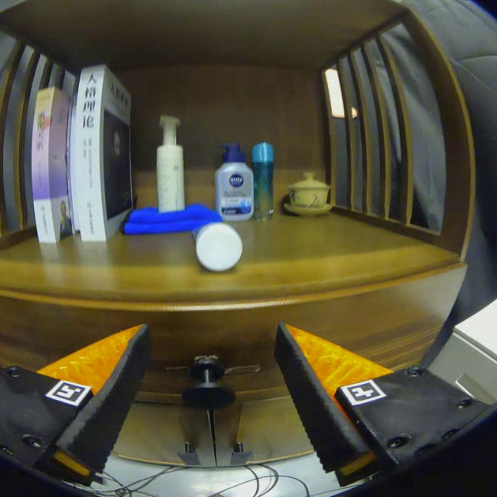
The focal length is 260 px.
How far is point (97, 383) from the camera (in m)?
0.077
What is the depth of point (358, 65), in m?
0.316
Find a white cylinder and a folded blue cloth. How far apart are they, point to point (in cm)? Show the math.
White cylinder: pixel (218, 246), depth ≈ 19.6 cm
Folded blue cloth: pixel (168, 219), depth ≈ 34.0 cm
Offset across the image ≈ 7.2 cm
Depth offset = 34.0 - 19.6 = 14.4 cm
Straight-line distance = √(offset across the image² + depth offset²) = √(7.2² + 14.4²) = 16.1 cm
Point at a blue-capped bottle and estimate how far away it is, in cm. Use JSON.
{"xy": [234, 184], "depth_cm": 38.8}
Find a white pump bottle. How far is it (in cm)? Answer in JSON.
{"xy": [169, 167], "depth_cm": 38.6}
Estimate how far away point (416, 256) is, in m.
0.206
